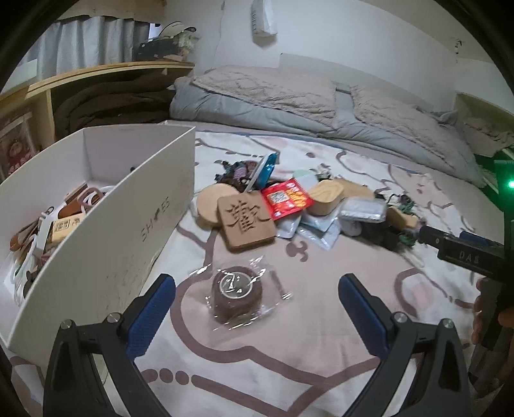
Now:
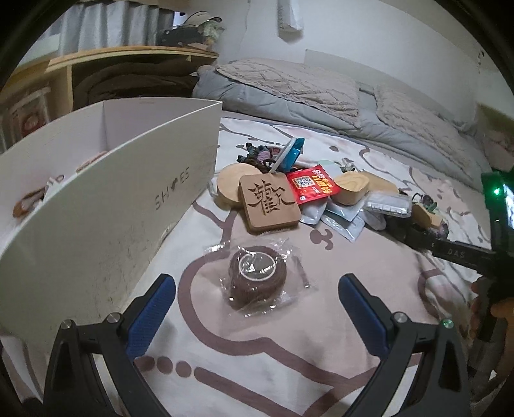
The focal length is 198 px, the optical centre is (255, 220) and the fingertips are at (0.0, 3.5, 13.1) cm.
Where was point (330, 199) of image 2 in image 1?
[305, 210]
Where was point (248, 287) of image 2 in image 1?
[228, 304]
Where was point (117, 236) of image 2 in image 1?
[112, 270]
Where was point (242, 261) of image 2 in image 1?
[222, 282]
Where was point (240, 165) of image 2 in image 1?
[217, 186]
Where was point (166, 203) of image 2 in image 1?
[151, 233]
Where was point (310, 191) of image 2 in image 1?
[284, 206]
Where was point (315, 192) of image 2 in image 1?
[289, 207]
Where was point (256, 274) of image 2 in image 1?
[235, 293]
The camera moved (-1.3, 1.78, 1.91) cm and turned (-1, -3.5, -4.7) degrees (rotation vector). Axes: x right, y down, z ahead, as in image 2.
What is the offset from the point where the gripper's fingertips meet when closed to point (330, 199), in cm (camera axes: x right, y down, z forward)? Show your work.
In image 1: (305, 210)
Lens distortion: too large to triangulate
Estimated depth ≈ 26.1 cm
Right of the camera ≈ 10.5 cm
Down from the camera ≈ -3.0 cm
Offset = (right, down, depth) - fingertips = (10.5, -3.0, 26.1) - (0.0, 3.5, 13.1) = (10.5, -6.5, 13.0) cm
Is that point where the fingertips would close? no
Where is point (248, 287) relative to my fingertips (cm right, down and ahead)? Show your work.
In image 1: (228, 304)
Lens distortion: too large to triangulate
Estimated depth ≈ 13.7 cm
Right of the camera ≈ -0.5 cm
Down from the camera ≈ 4.8 cm
Offset = (right, down, depth) - fingertips = (-0.5, 4.8, 13.7) - (0.0, 3.5, 13.1) = (-0.5, 1.3, 0.6) cm
Is that point where the fingertips would close? maybe
